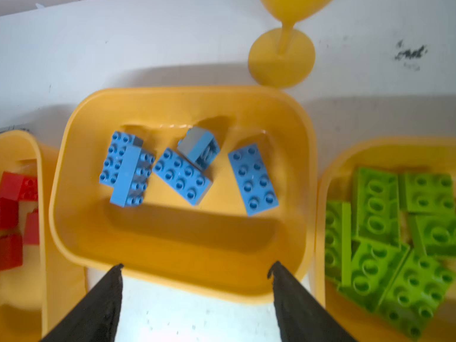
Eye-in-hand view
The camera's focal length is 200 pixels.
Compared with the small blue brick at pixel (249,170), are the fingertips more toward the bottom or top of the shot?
Bottom.
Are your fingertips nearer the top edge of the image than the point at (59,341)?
Yes.
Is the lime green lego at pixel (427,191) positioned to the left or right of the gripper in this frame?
Right.
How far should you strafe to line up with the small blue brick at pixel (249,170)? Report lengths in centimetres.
Right: 5.5 cm.
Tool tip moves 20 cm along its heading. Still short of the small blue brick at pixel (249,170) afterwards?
No.
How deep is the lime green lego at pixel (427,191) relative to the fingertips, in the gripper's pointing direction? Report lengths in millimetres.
77 mm.
